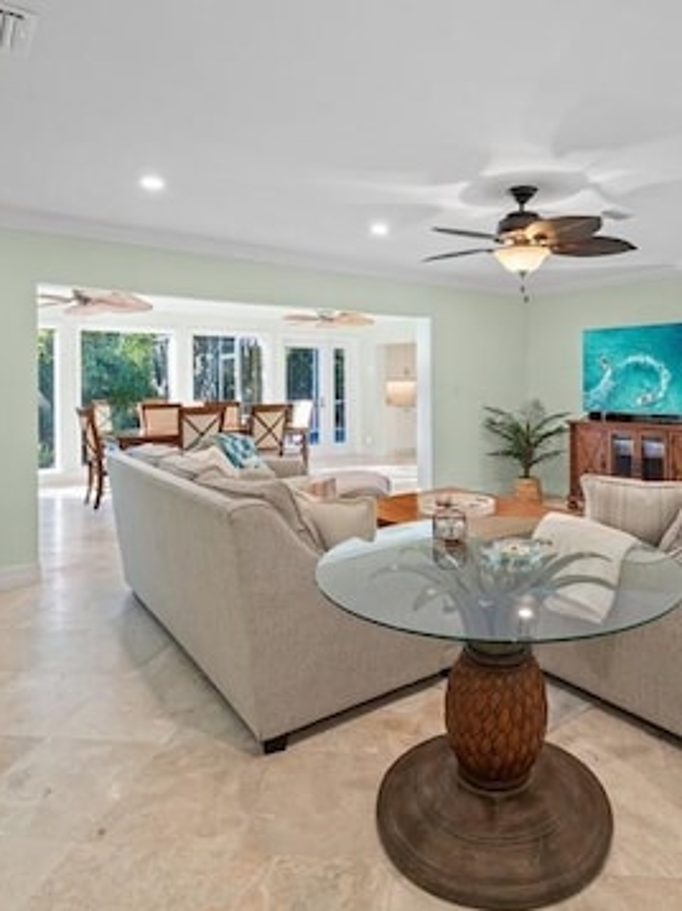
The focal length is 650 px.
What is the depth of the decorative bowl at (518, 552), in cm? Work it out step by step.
Edge pixels: (480, 552), (548, 552)
True span ~ 22.6 cm
Span in the image = 548 - 480 = 68 px
Depth = focal length * true span / span in the image = 650 * 22.6 / 68 = 216.0 cm
